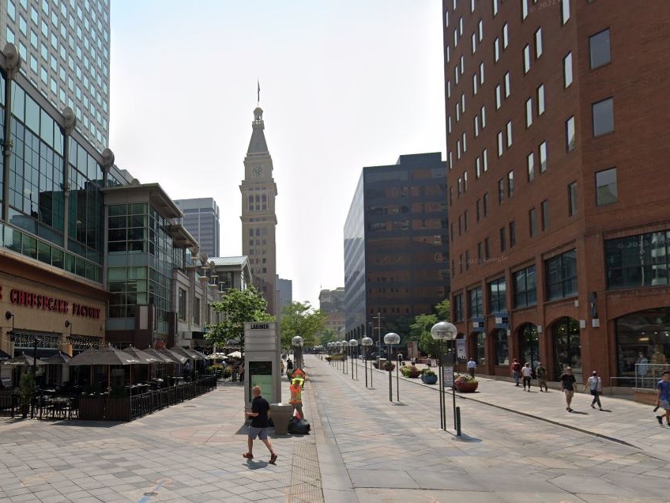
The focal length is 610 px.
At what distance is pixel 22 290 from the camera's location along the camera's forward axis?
2977 centimetres

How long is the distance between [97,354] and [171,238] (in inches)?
1207

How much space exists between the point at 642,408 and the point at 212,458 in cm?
2012

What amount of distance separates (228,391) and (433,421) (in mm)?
18479

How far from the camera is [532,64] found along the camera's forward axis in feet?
139

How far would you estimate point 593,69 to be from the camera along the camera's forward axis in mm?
34522

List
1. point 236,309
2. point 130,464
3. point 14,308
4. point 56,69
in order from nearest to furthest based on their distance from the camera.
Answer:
point 130,464 → point 14,308 → point 236,309 → point 56,69

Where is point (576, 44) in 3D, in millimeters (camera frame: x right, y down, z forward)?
(13556, -11641, 35267)

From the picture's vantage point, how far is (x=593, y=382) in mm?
26211

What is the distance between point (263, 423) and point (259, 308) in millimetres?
37541

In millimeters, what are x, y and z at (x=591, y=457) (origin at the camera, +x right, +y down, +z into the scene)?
(6308, 5083, 15468)

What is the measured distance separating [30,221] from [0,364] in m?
8.08

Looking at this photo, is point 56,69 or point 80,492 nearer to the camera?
point 80,492

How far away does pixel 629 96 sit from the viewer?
32.7m

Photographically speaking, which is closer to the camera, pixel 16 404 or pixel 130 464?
pixel 130 464

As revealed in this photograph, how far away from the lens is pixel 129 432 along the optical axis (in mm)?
18733

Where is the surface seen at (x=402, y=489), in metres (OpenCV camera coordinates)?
(1.26, 4.46, 11.53)

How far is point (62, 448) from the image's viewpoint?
15.6 meters

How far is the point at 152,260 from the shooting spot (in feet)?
147

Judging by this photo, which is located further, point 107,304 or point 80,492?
point 107,304

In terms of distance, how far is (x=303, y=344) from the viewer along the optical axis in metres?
66.5

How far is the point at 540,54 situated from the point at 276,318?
89.2 ft

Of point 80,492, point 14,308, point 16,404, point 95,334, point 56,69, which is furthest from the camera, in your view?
point 56,69
